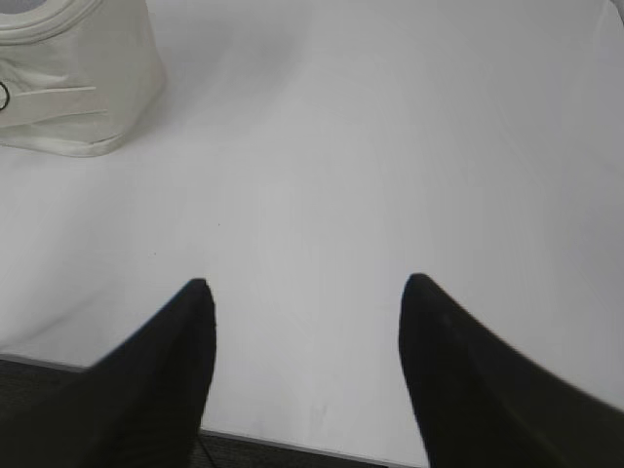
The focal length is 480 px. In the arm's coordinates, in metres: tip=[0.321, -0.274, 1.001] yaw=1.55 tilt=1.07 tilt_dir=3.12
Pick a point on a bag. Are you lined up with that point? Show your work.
Bag: pixel (83, 70)
Where the gripper would land if lowered vertically: (306, 459)
Offset right in the picture ≈ -0.150 m
Offset up in the picture ≈ 0.226 m
Picture right, in the arm's axes = (cos(yaw), sin(yaw)) = (cos(1.55), sin(1.55)) = (0.021, 1.000)
Picture up, in the arm's axes = (-sin(yaw), cos(yaw)) = (-1.000, 0.021)
Move = offset right * picture right + offset up * picture up = -0.150 * (0.021, 1.000) + 0.226 * (-1.000, 0.021) = (-0.229, -0.145) m
New position = tip + move = (0.321, -0.274) + (-0.229, -0.145) = (0.092, -0.419) m
Length of the move = sqrt((-0.229)^2 + (-0.145)^2) = 0.271 m
Lined up (within 0.02 m)? 0.271 >= 0.02, so no
